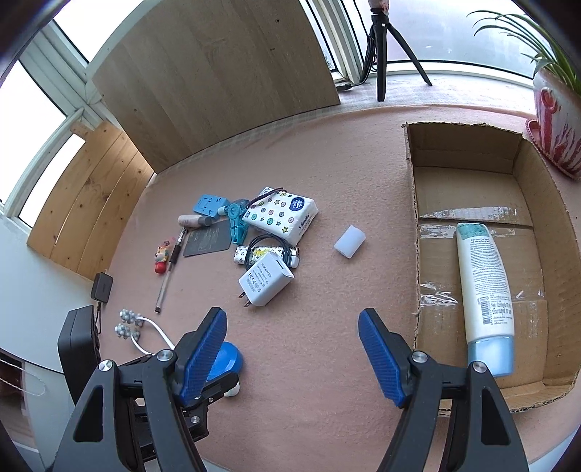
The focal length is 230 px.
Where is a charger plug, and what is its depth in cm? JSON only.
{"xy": [269, 276], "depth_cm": 21.5}
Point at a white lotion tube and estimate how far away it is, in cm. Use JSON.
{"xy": [479, 304], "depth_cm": 11.9}
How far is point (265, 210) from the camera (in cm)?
25.6
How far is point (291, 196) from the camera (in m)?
0.254
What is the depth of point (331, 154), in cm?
29.7
